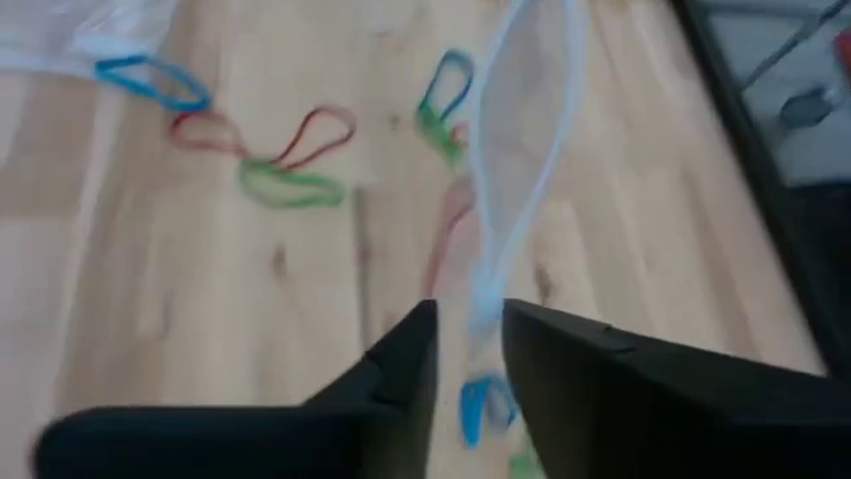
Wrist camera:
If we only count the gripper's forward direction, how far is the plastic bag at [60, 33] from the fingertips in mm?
260
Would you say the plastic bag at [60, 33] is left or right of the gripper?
left
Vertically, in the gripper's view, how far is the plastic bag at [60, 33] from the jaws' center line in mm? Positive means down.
-90
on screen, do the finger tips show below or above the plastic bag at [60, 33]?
below
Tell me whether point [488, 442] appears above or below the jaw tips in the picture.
below
